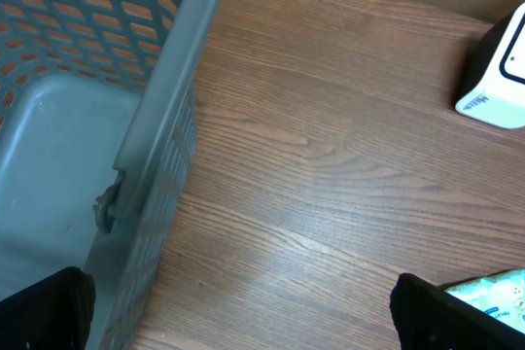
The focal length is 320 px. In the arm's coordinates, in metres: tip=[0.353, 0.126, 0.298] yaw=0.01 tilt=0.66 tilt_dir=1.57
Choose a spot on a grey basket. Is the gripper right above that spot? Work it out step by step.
Grey basket: at (47, 68)
Going straight down, the gripper lands at: (235, 252)
Gap right in the image ~ -0.237 m
Gap up in the image ~ 0.218 m
Image right, in the arm's axes = (cos(yaw), sin(yaw)) = (cos(0.01), sin(0.01)) = (1.000, 0.010)
Image up, in the arm's axes = (-sin(yaw), cos(yaw)) = (-0.010, 1.000)
Move = gap right * image right + gap up * image up = -0.237 * (1.000, 0.010) + 0.218 * (-0.010, 1.000) = (-0.239, 0.216) m
Goal = tip + move = (0.353, 0.126) + (-0.239, 0.216) = (0.114, 0.342) m
Length of the move = sqrt((-0.239)**2 + 0.216**2) = 0.322 m
Lined up (within 0.02 m)? 0.322 >= 0.02, so no
